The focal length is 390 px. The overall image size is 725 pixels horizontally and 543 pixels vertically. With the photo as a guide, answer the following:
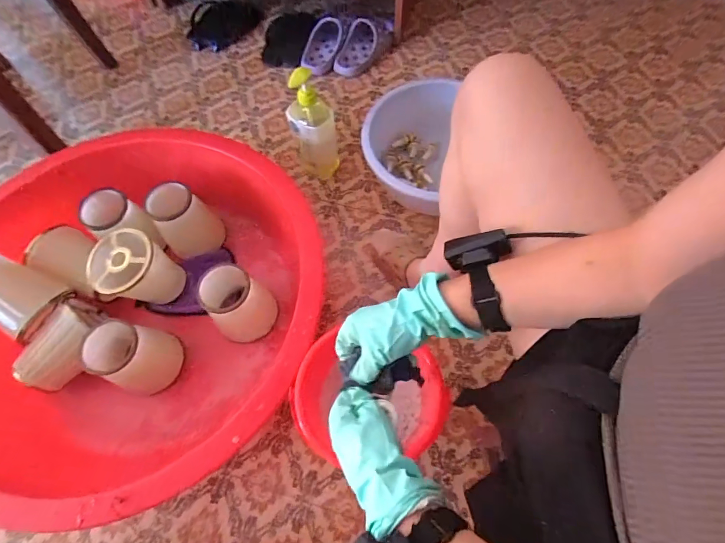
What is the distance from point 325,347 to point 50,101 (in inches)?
47.03

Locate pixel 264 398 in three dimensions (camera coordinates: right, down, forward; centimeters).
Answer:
(-14.7, 19.0, 57.8)

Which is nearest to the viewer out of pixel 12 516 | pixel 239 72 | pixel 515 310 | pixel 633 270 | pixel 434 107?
pixel 633 270

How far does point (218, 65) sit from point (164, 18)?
34.1 cm

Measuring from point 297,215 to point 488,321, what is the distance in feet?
1.433

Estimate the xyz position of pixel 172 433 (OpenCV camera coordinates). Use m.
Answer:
(-0.354, 0.302, 0.722)

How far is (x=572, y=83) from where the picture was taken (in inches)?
45.37

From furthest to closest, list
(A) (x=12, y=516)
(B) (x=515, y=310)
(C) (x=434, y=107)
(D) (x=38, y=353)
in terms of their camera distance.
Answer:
(C) (x=434, y=107)
(D) (x=38, y=353)
(A) (x=12, y=516)
(B) (x=515, y=310)

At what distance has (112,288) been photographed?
2.254 ft

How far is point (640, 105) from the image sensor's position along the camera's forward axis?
112.2 centimetres

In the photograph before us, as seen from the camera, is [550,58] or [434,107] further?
[550,58]

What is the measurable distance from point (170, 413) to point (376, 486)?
545 mm

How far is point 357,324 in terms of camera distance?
444 millimetres

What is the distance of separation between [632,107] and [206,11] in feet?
4.730

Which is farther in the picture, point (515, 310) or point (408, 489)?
point (515, 310)

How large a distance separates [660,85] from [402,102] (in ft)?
2.783

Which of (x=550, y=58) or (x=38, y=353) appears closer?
(x=38, y=353)

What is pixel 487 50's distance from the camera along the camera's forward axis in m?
1.266

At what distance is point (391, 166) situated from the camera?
975mm

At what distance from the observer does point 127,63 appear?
48.66 inches

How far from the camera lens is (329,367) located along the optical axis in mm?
593

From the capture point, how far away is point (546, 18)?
4.241 feet

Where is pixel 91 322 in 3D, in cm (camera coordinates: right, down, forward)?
(-50.5, 9.5, 71.9)
